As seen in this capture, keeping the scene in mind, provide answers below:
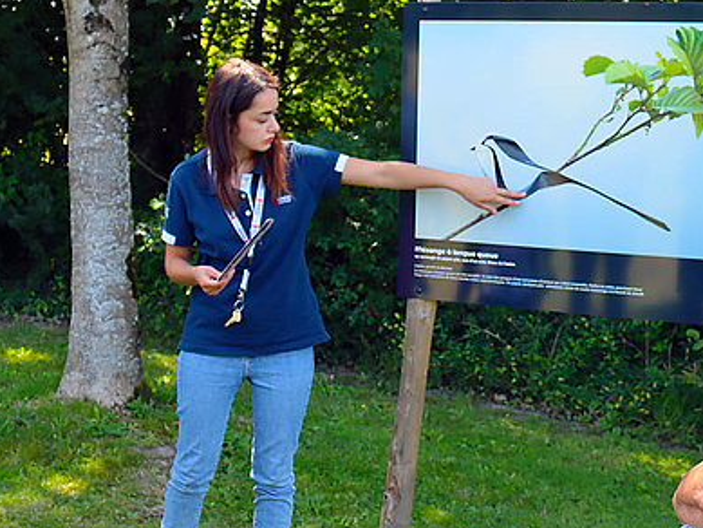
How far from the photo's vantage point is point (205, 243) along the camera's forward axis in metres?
4.18

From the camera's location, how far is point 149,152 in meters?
11.9

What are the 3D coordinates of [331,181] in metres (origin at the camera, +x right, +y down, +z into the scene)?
(-0.07, -0.30, 4.28)

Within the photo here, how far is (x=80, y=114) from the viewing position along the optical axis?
24.2ft

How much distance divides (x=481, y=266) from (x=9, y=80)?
8.16 m

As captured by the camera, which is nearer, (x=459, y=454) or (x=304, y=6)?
(x=459, y=454)

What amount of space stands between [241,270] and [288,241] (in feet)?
0.64

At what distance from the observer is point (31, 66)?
38.0ft

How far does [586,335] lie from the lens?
8.66m

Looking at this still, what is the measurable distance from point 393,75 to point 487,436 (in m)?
2.96

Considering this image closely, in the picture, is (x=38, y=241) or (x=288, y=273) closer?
(x=288, y=273)

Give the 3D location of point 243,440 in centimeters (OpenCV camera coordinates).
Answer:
(-64, 104, 711)

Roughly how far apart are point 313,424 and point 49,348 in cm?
286

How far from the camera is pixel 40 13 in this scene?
11972mm

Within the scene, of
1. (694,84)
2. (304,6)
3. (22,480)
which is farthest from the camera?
(304,6)

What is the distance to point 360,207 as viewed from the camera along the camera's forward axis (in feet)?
30.4

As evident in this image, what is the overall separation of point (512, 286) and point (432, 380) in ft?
16.4

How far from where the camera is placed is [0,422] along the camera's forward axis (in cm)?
704

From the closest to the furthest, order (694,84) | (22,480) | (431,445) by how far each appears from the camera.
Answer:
1. (694,84)
2. (22,480)
3. (431,445)

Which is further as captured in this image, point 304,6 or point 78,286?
point 304,6

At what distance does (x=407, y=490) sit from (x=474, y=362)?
4418 millimetres

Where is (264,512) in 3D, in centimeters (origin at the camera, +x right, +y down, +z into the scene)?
(-32, 91, 443)

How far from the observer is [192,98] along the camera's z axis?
11.9m
